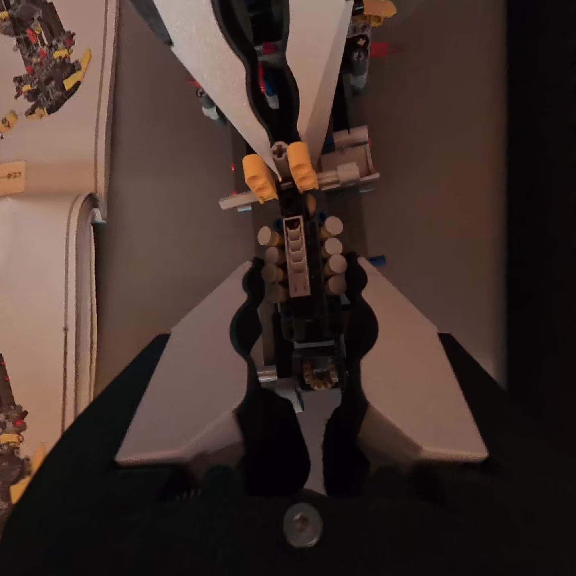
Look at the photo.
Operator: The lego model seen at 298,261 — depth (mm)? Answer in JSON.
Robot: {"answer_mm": 128}
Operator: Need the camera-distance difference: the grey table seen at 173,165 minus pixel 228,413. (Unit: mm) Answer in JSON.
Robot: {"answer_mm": 152}
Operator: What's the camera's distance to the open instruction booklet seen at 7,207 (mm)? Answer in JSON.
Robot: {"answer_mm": 218}
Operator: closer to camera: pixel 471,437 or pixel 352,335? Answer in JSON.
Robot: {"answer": "pixel 471,437"}
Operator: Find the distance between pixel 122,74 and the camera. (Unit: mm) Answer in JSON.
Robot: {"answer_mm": 247}
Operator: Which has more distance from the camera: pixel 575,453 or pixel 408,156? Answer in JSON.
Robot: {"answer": "pixel 408,156"}
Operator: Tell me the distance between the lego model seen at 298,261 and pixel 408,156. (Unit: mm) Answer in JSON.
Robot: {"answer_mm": 116}
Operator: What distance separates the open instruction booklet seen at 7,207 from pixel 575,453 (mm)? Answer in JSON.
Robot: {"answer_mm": 334}
